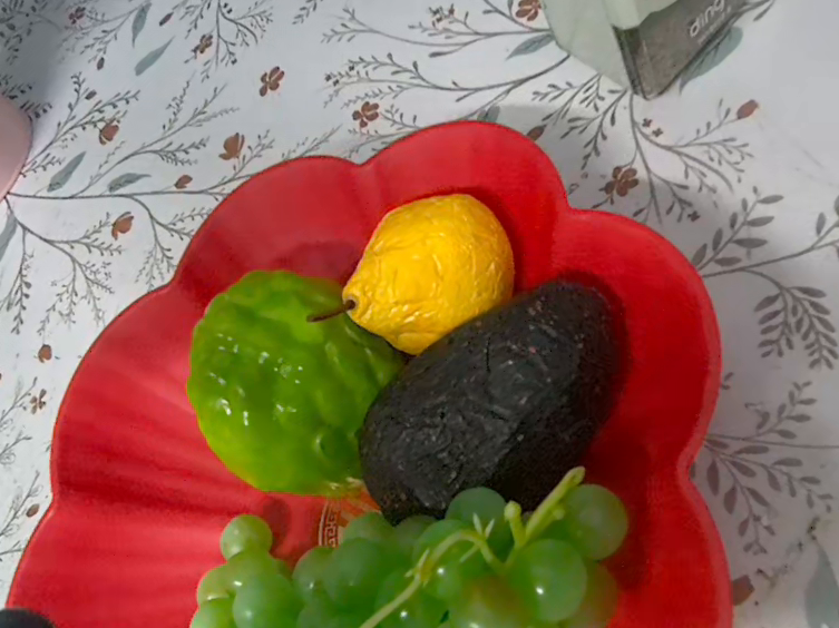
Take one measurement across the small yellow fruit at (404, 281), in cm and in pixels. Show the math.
Actual size ≈ 5.5 cm
Opposite edges: (350, 315), (499, 224)
Apparent size = √((499 - 350)² + (315 - 224)²) = 175 px
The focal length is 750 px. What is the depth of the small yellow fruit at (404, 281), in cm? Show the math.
Depth = focal length × actual size / apparent size = 750 × 5.5 / 175 = 23.6 cm
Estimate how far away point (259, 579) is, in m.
0.229
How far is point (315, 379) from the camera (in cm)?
23.5
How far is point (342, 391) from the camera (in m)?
0.239
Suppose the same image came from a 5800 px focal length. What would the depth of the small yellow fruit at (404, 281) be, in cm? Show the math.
Depth = focal length × actual size / apparent size = 5800 × 5.5 / 175 = 182.3 cm
